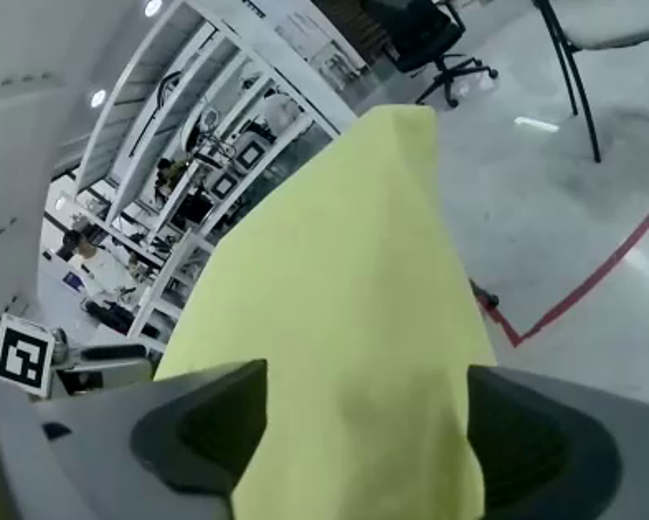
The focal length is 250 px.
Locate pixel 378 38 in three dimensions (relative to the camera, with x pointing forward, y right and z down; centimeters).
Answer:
(323.1, 78.8, -370.4)

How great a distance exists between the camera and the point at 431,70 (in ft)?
6.321

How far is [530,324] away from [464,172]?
0.801 m

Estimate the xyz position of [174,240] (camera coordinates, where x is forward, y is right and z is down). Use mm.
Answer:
(2028, -1294, -159)

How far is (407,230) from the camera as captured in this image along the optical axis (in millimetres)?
181

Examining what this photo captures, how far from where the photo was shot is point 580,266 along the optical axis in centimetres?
48.7

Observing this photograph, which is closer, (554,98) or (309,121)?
(554,98)

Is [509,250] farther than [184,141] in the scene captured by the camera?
No

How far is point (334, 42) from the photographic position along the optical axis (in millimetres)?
3194

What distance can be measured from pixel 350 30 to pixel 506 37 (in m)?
2.664

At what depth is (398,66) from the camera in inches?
56.15

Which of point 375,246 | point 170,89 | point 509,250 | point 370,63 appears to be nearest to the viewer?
point 375,246

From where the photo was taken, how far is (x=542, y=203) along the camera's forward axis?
0.660 metres

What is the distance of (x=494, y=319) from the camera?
0.632m

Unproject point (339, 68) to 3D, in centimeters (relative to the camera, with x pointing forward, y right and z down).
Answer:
(356.3, 15.8, -322.8)

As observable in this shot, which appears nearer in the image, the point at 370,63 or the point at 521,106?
the point at 521,106

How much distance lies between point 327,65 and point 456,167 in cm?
371.5

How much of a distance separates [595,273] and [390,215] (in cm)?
72.6

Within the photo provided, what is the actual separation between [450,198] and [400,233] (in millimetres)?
1033

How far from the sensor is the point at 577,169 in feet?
1.936

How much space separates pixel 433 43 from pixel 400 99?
90.1 centimetres

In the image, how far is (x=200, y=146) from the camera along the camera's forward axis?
5.616 ft

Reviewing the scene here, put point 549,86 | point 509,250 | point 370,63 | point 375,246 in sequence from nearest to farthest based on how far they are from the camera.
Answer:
point 375,246 → point 509,250 → point 549,86 → point 370,63
